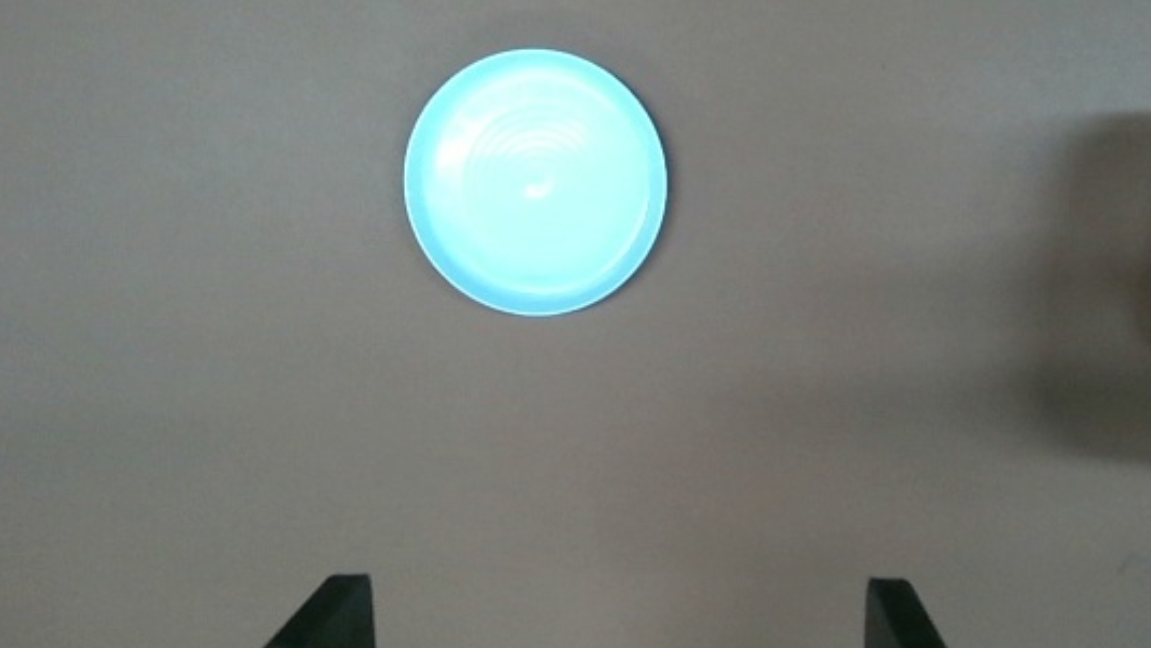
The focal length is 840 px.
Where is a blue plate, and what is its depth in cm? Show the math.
Pixel: (536, 179)
Endpoints: (535, 50), (535, 315)
Size in pixels = 315 - 50 = 265 px
Actual size ≈ 18.5 cm
Depth = focal length · actual size / size in pixels = 840 · 18.5 / 265 = 58.6 cm
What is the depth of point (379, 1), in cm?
58.8
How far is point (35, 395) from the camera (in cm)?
63.2
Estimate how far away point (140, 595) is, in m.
0.653
